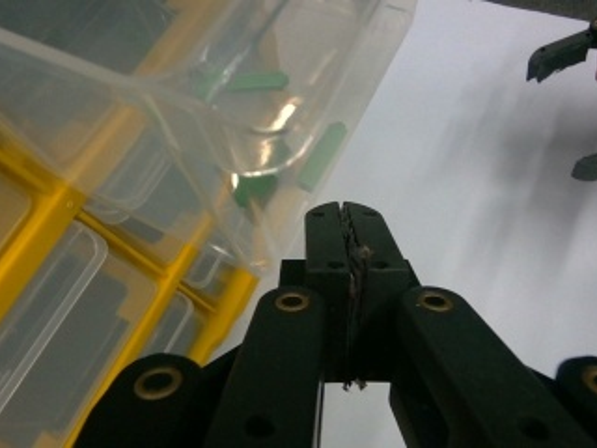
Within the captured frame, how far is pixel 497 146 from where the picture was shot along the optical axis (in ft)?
1.210

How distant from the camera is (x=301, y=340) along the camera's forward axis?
0.064 meters

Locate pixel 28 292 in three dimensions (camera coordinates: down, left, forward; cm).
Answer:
(2.3, 9.2, 13.7)

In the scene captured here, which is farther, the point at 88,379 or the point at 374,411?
the point at 374,411

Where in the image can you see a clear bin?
[263,112]

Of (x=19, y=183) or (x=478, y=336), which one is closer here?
(x=478, y=336)

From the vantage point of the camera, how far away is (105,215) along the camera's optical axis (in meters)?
0.159

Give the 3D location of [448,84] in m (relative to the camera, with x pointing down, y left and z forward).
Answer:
(-0.139, -0.150, 0.402)

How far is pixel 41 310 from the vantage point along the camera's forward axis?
0.140m

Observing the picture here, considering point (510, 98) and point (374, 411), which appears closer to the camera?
point (374, 411)

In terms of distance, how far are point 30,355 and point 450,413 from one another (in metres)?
0.143

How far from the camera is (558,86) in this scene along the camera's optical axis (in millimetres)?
389

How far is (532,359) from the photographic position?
294 mm

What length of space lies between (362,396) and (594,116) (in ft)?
1.084

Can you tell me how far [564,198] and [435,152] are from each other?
0.375 feet

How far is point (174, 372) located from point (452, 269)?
0.302m

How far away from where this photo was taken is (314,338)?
65 mm

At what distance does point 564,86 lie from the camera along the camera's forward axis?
1.274 feet
